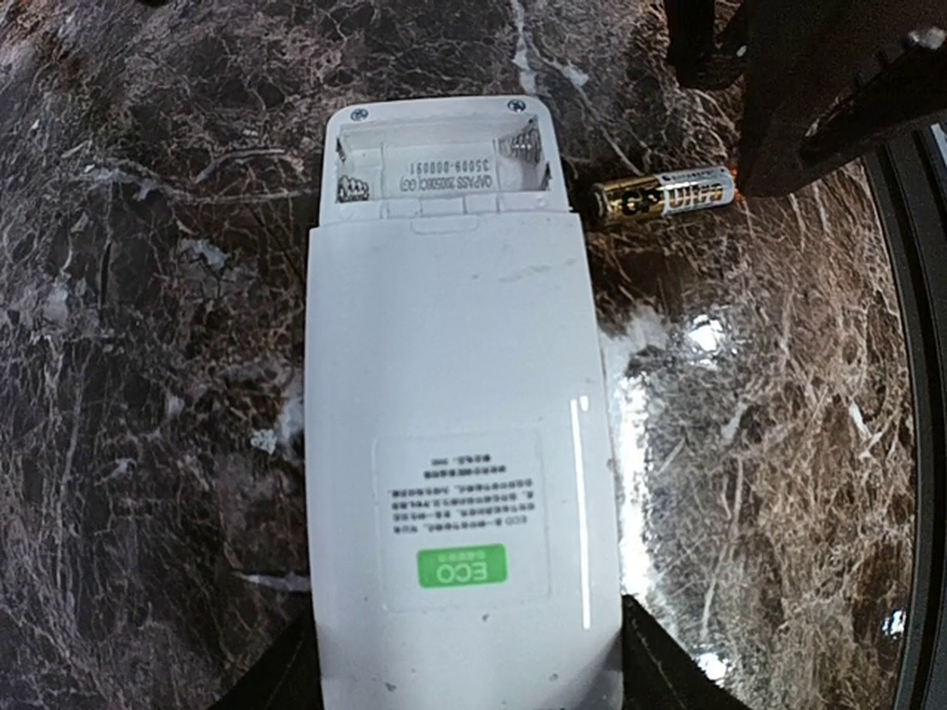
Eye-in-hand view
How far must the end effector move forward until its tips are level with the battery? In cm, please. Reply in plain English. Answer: Approx. 5.0cm.
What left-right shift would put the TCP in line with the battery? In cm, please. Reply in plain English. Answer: That's 3.4cm to the right.
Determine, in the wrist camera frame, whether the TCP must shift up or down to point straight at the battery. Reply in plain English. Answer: Up in the wrist-cam view.
